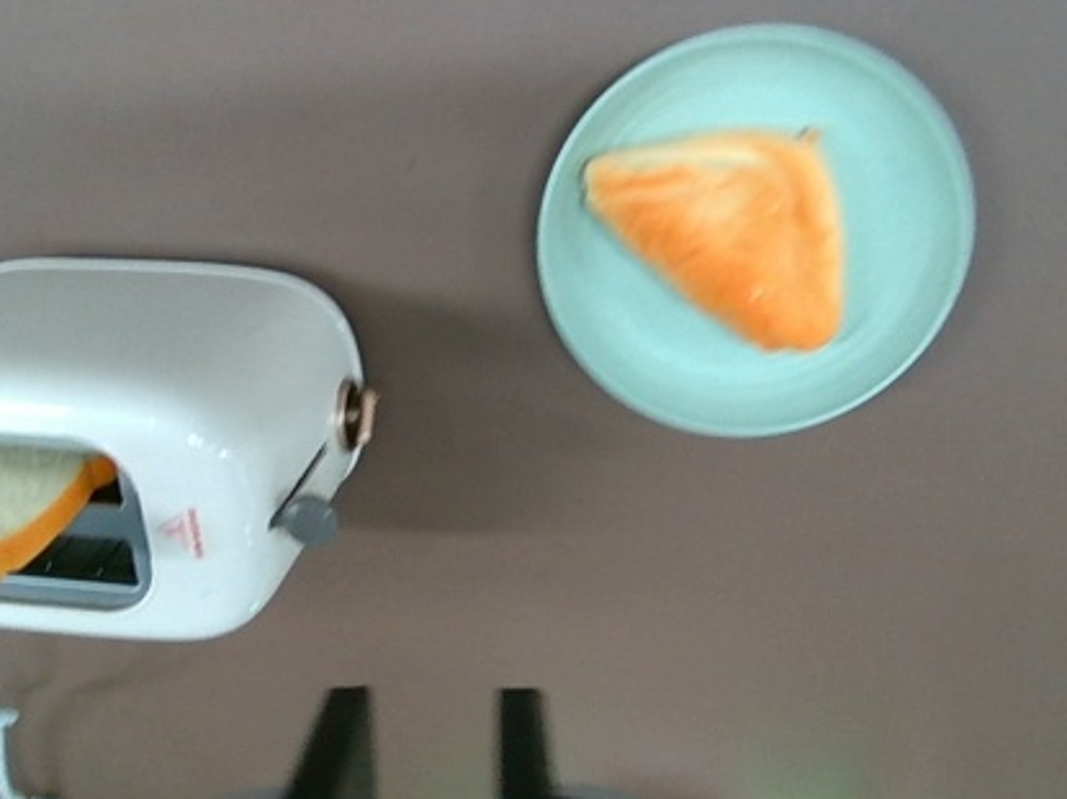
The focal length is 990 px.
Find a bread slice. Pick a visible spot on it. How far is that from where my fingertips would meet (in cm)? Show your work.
Where the fingertips would meet: at (440, 717), depth ≈ 15.5 cm
Bread slice: at (728, 209), depth ≈ 44.4 cm
Forward = object depth - fingertip depth = 44.4 - 15.5 = 28.9 cm
Right of the fingertips ≈ 11.1 cm
Down from the fingertips ≈ -12.9 cm
Straight-line distance = √(forward² + right² + down²) = √(28.9² + 11.1² + (-12.9)²) = 33.5 cm
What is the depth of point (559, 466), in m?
0.561
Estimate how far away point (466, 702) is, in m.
0.643
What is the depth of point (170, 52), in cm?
49.3
